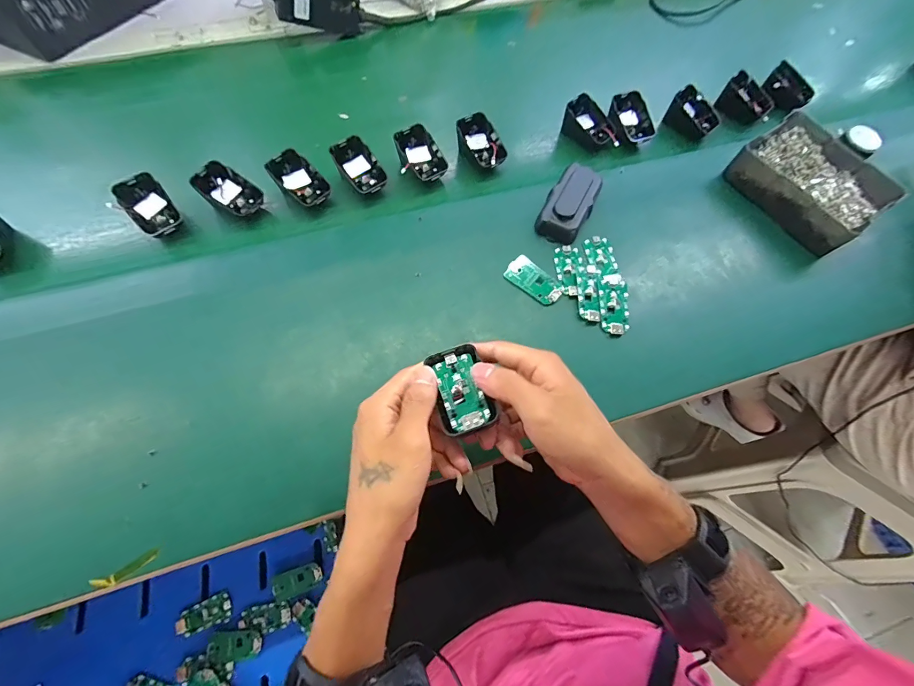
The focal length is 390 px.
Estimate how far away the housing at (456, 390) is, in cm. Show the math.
Opposite edges: (448, 349), (476, 432)
Physical size ~ 6.6 cm
Size in the image = sqrt((476 - 448)**2 + (432 - 349)**2) = 88 px
Depth = focal length * physical size / size in the image = 390 * 6.6 / 88 = 29.2 cm
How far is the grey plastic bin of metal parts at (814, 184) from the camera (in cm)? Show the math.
Opposite edges: (757, 137), (865, 229)
Physical size ~ 17.5 cm
Size in the image = sqrt((865 - 757)**2 + (229 - 137)**2) = 142 px
Depth = focal length * physical size / size in the image = 390 * 17.5 / 142 = 48.1 cm
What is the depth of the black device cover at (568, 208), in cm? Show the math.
Opposite edges: (588, 166), (551, 241)
Physical size ~ 9.7 cm
Size in the image = sqrt((588 - 551)**2 + (241 - 166)**2) = 84 px
Depth = focal length * physical size / size in the image = 390 * 9.7 / 84 = 45.0 cm
